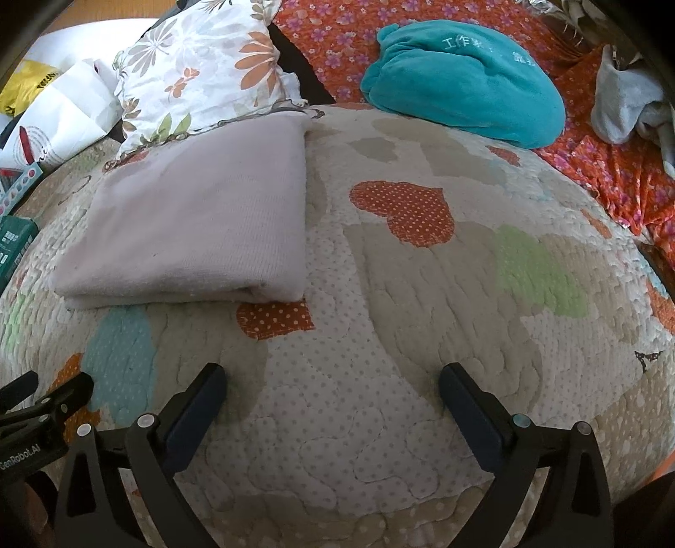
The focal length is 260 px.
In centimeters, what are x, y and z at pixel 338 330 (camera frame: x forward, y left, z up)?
(12.3, -0.2, -1.9)

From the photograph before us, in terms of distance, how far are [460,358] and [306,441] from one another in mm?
78

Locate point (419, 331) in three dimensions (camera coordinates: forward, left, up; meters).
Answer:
(0.120, -0.042, -0.020)

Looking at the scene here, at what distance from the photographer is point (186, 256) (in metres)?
0.105

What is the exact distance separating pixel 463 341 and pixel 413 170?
188mm

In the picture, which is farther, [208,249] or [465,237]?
[465,237]

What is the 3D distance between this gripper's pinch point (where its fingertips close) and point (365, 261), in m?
0.061

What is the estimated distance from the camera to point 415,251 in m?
0.156

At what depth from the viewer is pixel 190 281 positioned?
0.102 m

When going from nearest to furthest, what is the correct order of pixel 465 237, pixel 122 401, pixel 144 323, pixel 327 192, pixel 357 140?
1. pixel 122 401
2. pixel 144 323
3. pixel 465 237
4. pixel 327 192
5. pixel 357 140

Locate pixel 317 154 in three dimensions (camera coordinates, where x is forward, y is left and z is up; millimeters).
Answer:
(254, 18, 147)

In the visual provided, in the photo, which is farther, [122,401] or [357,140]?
[357,140]

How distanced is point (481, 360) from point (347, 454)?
75mm

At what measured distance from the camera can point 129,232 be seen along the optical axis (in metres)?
0.122

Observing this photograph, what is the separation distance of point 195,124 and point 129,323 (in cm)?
44.8

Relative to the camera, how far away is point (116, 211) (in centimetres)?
13.5

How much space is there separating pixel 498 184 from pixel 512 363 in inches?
8.44

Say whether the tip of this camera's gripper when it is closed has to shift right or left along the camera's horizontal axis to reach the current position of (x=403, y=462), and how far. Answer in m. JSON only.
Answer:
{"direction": "right", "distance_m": 0.026}

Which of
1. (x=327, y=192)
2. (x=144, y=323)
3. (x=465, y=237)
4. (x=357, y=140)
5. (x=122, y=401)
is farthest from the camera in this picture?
(x=357, y=140)

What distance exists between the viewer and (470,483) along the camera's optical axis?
0.073 m

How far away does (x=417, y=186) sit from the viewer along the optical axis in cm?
21.3

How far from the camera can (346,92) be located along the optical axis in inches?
17.90

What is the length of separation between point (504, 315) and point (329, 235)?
11.9cm

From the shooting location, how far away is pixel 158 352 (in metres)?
0.115

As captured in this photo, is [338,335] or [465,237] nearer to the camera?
[338,335]

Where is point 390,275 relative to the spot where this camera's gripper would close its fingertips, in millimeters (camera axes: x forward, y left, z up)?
(15, -31, 45)

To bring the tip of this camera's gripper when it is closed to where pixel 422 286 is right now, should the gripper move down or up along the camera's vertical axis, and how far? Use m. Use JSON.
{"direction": "up", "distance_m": 0.039}
